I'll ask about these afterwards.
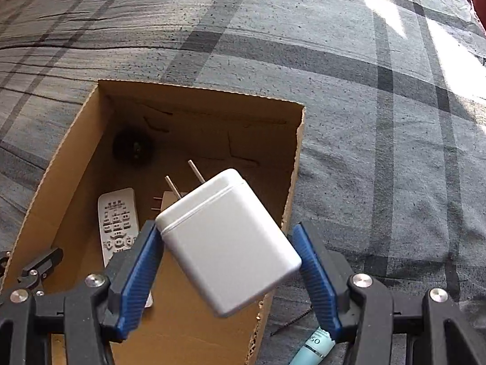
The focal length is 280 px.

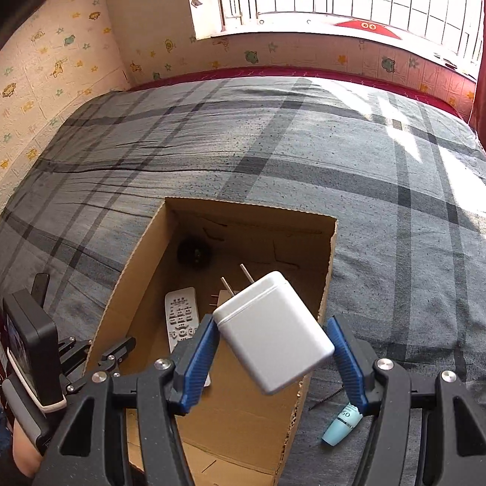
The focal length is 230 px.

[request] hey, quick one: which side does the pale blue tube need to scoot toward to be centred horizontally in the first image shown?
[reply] Left
